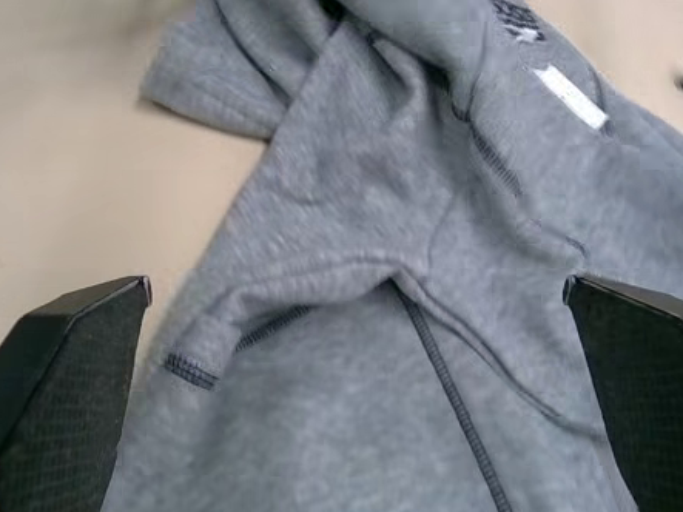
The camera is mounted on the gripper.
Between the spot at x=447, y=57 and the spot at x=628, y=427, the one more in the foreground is the spot at x=628, y=427.
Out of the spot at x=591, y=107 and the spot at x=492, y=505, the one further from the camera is the spot at x=591, y=107.
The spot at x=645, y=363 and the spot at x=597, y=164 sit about twenty-four centimetres from each other.
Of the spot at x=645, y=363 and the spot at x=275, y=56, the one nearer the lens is the spot at x=645, y=363.
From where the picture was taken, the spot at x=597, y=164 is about thirty centimetres away.
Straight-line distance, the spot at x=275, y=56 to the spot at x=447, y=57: eight centimetres.
